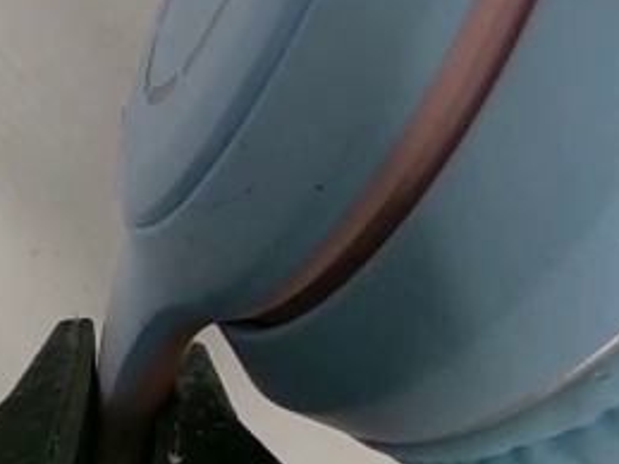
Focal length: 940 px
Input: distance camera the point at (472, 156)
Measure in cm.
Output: 9.0 cm.
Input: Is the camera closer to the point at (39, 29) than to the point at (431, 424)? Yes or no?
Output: No.
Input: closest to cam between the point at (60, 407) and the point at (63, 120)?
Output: The point at (60, 407).
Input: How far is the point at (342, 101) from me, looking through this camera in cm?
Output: 9.5 cm.
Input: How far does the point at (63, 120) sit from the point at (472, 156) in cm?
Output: 22.2 cm.
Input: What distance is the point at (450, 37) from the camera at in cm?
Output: 8.8 cm.
